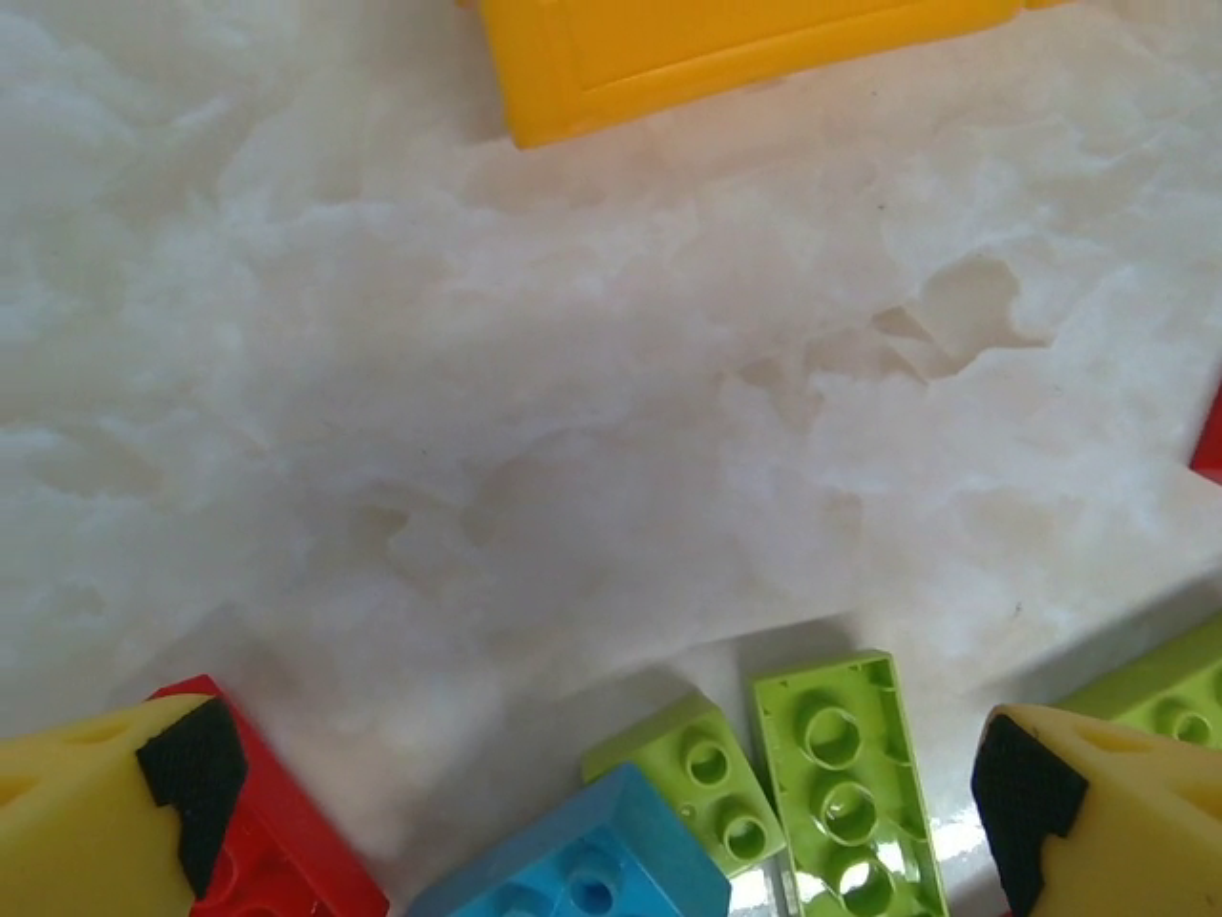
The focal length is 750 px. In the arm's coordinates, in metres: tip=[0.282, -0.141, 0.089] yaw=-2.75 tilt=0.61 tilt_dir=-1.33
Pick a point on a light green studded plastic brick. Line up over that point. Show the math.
Light green studded plastic brick: at (690, 753)
Going straight down, the gripper lands at: (568, 666)
Offset right in the image ≈ 0.022 m
Offset up in the image ≈ -0.015 m
Image right, in the arm's axes = (cos(yaw), sin(yaw)) = (cos(-2.75), sin(-2.75)) = (-0.924, -0.382)
Image up, in the arm's axes = (-sin(yaw), cos(yaw)) = (0.382, -0.924)
Move = offset right * image right + offset up * image up = 0.022 * (-0.924, -0.382) + (-0.015) * (0.382, -0.924) = (-0.026, 0.005) m
Goal = tip + move = (0.282, -0.141) + (-0.026, 0.005) = (0.256, -0.136) m
Length of the move = sqrt((-0.026)^2 + 0.005^2) = 0.026 m
Already lined up (within 0.02 m)? 0.026 >= 0.02, so no
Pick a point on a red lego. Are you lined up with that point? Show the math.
Red lego: at (287, 864)
Going straight down, the gripper lands at: (568, 666)
Offset right in the image ≈ -0.056 m
Offset up in the image ≈ -0.035 m
Image right, in the arm's axes = (cos(yaw), sin(yaw)) = (cos(-2.75), sin(-2.75)) = (-0.924, -0.382)
Image up, in the arm's axes = (-sin(yaw), cos(yaw)) = (0.382, -0.924)
Move = offset right * image right + offset up * image up = -0.056 * (-0.924, -0.382) + (-0.035) * (0.382, -0.924) = (0.038, 0.054) m
Goal = tip + move = (0.282, -0.141) + (0.038, 0.054) = (0.320, -0.087) m
Length of the move = sqrt(0.038^2 + 0.054^2) = 0.066 m
Lined up (within 0.02 m)? 0.066 >= 0.02, so no
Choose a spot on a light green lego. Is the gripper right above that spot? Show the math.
Light green lego: at (1169, 692)
Going straight down, the gripper lands at: (568, 666)
Offset right in the image ≈ 0.129 m
Offset up in the image ≈ -0.005 m
Image right, in the arm's axes = (cos(yaw), sin(yaw)) = (cos(-2.75), sin(-2.75)) = (-0.924, -0.382)
Image up, in the arm's axes = (-sin(yaw), cos(yaw)) = (0.382, -0.924)
Move = offset right * image right + offset up * image up = 0.129 * (-0.924, -0.382) + (-0.005) * (0.382, -0.924) = (-0.121, -0.045) m
Goal = tip + move = (0.282, -0.141) + (-0.121, -0.045) = (0.161, -0.186) m
Length of the move = sqrt((-0.121)^2 + (-0.045)^2) = 0.129 m
Lined up (within 0.02 m)? 0.129 >= 0.02, so no
